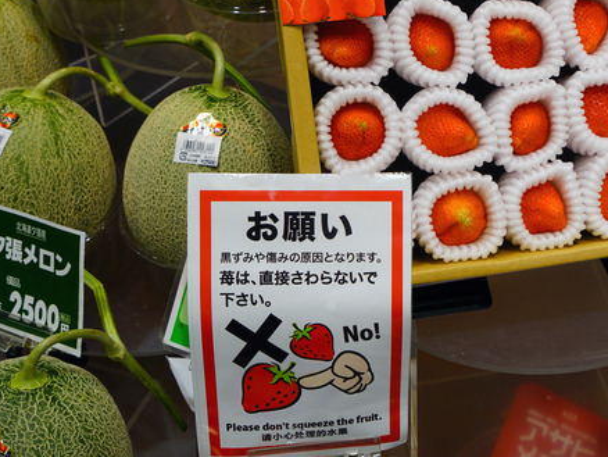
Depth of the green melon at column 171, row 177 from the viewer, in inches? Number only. 31.4
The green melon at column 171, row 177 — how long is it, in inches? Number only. 5.0
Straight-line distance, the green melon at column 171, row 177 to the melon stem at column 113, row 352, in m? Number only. 0.124
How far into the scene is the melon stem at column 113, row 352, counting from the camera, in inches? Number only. 29.8
